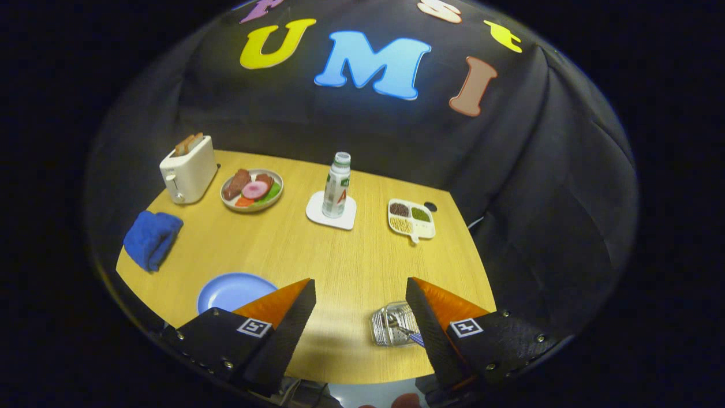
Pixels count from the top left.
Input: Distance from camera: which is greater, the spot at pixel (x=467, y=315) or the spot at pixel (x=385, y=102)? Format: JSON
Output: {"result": "spot at pixel (x=385, y=102)"}
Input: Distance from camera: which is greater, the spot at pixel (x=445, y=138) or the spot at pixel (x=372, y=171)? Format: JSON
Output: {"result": "spot at pixel (x=372, y=171)"}
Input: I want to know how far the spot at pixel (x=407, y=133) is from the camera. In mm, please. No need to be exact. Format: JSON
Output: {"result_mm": 602}
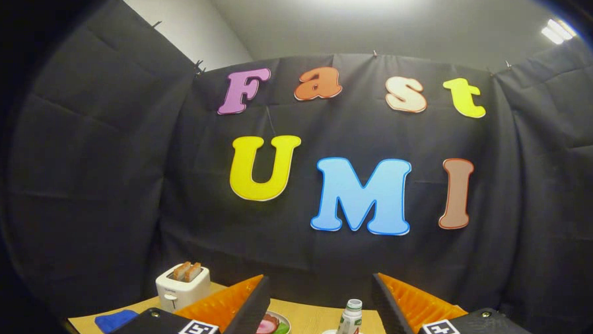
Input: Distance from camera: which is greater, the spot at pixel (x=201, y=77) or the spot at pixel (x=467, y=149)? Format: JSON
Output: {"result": "spot at pixel (x=201, y=77)"}
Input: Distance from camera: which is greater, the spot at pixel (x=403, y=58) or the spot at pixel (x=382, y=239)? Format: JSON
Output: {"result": "spot at pixel (x=403, y=58)"}
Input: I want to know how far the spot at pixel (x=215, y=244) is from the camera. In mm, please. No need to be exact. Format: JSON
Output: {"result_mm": 586}
